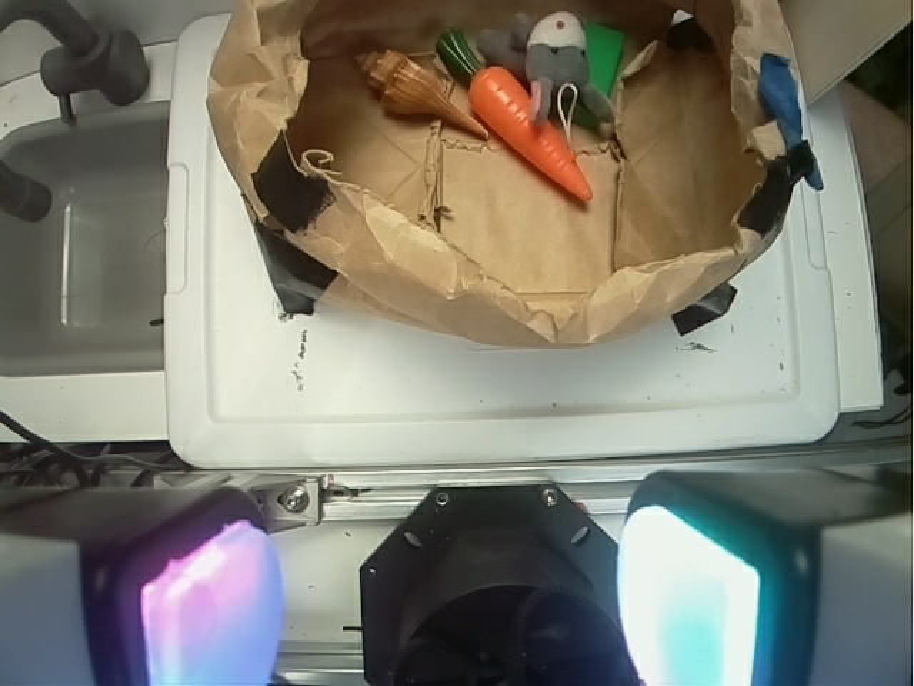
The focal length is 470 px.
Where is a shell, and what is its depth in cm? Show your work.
Location: (414, 86)
Opposite edges: (359, 65), (484, 128)
Size in pixels = sqrt((484 - 359)^2 + (128 - 65)^2) = 140 px
Actual size ≈ 8.2 cm
Distance = focal length * actual size / size in pixels = 470 * 8.2 / 140 = 27.5 cm
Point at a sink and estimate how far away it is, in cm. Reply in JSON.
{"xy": [79, 272], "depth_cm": 37.0}
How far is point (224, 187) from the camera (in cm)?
29.9
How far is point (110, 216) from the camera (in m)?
0.369
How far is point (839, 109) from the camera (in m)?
0.282
